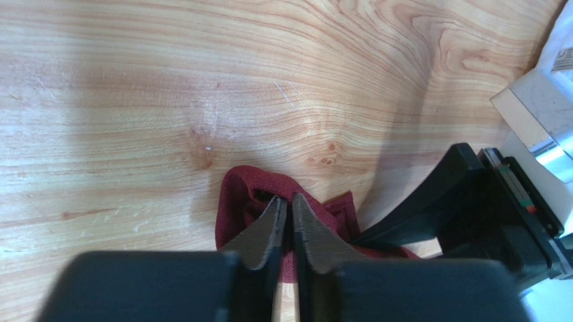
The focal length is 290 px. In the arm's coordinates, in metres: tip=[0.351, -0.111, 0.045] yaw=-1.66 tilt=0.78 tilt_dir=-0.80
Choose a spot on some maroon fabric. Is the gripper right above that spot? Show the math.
Maroon fabric: at (235, 198)
Going straight down, the gripper lands at: (270, 187)
Gap right in the picture ≈ -0.017 m
Gap up in the picture ≈ -0.007 m
Picture right, in the arm's axes = (cos(yaw), sin(yaw)) = (cos(-1.66), sin(-1.66)) = (-0.089, -0.996)
Picture up, in the arm's axes = (-sin(yaw), cos(yaw)) = (0.996, -0.089)
Move = gap right × picture right + gap up × picture up = -0.017 × (-0.089, -0.996) + (-0.007) × (0.996, -0.089) = (-0.005, 0.018) m
Target = tip + move = (0.351, -0.111) + (-0.005, 0.018) = (0.346, -0.093) m
Length of the move = √((-0.005)² + 0.018²) = 0.019 m
Lined up (within 0.02 m)? 0.019 < 0.02, so yes
